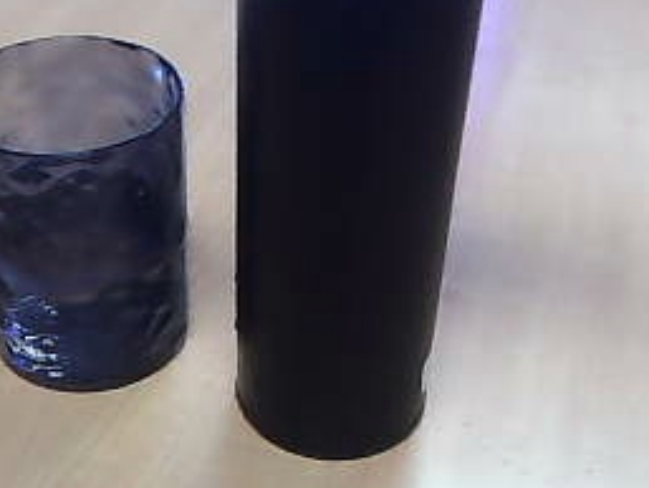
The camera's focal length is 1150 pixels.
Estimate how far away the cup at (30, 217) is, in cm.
38.9
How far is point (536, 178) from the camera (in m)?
0.494
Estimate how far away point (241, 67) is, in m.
0.308
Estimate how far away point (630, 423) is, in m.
0.382
